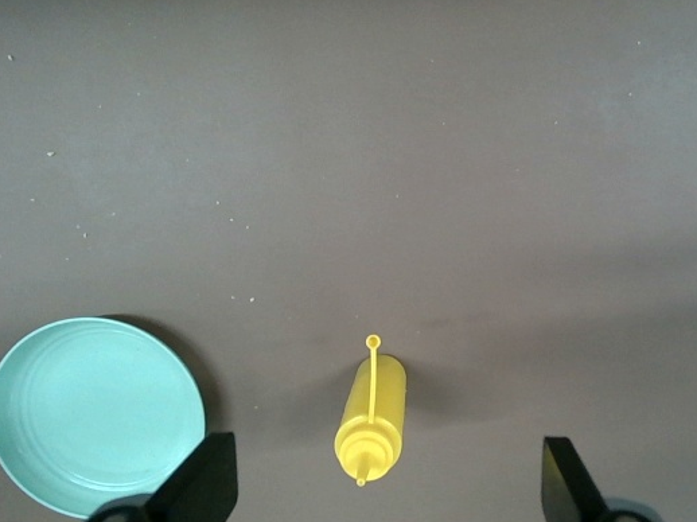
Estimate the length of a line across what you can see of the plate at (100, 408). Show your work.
Actual span ≈ 19.0 cm
Edge pixels: (20, 487), (157, 340)
Span in the image = √((157 - 20)² + (487 - 340)²) = 201 px
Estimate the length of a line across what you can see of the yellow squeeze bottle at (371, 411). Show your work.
Actual span ≈ 4.4 cm
Edge pixels: (346, 403), (402, 421)
Span in the image = √((402 - 346)² + (421 - 403)²) = 59 px
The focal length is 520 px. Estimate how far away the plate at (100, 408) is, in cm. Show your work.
Depth = focal length · actual span / span in the image = 520 · 19.0 / 201 = 49.2 cm
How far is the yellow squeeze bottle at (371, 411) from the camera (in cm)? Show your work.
Depth = focal length · actual span / span in the image = 520 · 4.4 / 59 = 38.8 cm
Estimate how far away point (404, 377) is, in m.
0.48
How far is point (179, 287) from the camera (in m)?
0.49
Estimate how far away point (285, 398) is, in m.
0.51
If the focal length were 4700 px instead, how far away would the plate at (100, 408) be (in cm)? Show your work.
Depth = focal length · actual span / span in the image = 4700 · 19.0 / 201 = 444.3 cm
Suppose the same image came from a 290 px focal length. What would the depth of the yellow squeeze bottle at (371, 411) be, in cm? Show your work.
Depth = focal length · actual span / span in the image = 290 · 4.4 / 59 = 21.6 cm
